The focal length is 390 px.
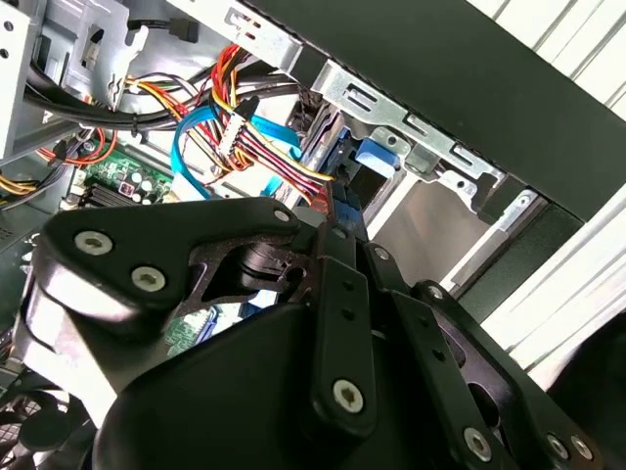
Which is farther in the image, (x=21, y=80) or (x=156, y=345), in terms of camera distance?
(x=21, y=80)

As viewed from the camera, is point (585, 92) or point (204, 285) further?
point (585, 92)

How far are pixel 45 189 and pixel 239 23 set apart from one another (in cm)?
27.1

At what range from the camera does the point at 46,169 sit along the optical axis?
32.5 cm

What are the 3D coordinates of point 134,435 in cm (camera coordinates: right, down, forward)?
(-2.4, 2.7, 5.2)

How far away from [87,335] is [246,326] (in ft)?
0.09

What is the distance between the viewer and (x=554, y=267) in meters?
0.37

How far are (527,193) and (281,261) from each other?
0.11 m

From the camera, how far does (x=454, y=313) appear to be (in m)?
0.12

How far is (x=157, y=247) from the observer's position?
78 millimetres

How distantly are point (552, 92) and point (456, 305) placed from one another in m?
0.08

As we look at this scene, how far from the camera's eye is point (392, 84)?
13.2 centimetres

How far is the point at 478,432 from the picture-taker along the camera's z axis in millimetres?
69

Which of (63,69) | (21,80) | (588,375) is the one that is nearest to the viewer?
(21,80)

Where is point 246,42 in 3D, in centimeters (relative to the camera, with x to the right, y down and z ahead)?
(-2.2, -6.5, 13.1)

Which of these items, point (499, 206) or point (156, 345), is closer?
point (156, 345)

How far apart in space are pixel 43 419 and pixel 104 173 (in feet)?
0.71

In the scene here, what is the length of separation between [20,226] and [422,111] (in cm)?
33.6

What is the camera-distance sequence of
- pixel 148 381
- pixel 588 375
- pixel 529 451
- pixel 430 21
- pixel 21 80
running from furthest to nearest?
pixel 588 375
pixel 21 80
pixel 430 21
pixel 529 451
pixel 148 381

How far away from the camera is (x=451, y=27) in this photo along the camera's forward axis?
4.86 inches

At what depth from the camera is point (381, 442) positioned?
2.67 inches

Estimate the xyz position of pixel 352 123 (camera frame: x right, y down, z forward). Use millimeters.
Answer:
(18, -47, 166)

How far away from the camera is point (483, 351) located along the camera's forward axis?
10.4 cm
